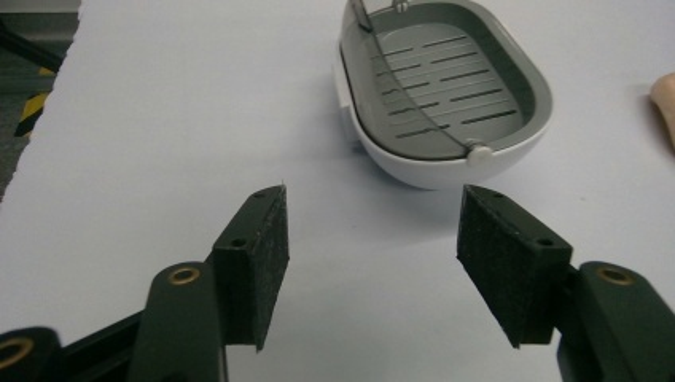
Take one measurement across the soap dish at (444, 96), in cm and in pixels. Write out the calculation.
Real size ≈ 9.5 cm
Edge pixels: (339, 94), (550, 94)
Size in pixels = 550 − 339 = 211 px
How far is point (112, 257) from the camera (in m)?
0.144
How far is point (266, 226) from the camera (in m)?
0.079
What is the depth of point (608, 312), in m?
0.053
